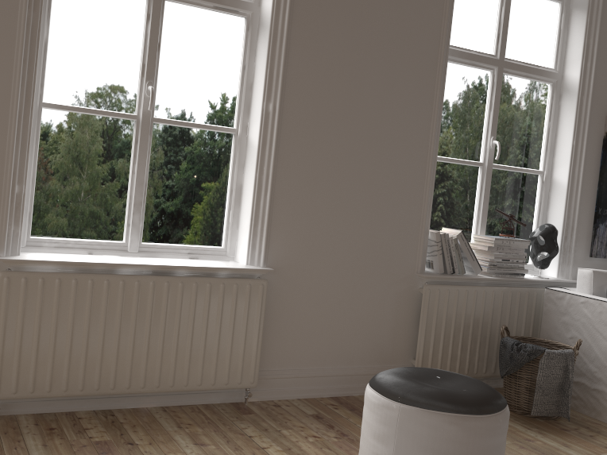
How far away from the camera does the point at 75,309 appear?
2.98 metres

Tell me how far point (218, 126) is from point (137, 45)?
0.55 metres

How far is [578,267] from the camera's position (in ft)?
15.0

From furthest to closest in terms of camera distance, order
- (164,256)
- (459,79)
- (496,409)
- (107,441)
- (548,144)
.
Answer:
(548,144) > (459,79) > (164,256) > (107,441) > (496,409)

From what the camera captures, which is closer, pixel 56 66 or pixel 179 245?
pixel 56 66

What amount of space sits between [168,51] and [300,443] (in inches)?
74.9

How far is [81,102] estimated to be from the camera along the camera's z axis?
10.4 feet

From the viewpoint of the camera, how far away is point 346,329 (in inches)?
148

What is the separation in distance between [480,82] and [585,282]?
52.2 inches

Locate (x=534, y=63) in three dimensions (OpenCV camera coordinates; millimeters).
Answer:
(1464, -1045, 4498)

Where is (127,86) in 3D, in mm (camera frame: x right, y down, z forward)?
(-828, -665, 3268)

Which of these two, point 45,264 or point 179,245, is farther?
point 179,245

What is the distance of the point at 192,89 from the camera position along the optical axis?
3.42 metres

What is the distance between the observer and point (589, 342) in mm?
3927

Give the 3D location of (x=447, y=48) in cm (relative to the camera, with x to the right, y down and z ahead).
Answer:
(80, -100, 392)

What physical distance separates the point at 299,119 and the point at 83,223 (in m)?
1.16

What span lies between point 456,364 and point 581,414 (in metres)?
0.70

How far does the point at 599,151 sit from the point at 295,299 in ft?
7.63

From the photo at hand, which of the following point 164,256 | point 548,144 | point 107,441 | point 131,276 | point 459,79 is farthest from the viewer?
point 548,144

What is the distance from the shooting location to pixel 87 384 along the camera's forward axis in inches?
120

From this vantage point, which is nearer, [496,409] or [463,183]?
[496,409]

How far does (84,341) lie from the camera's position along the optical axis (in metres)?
3.01

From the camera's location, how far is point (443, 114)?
165 inches
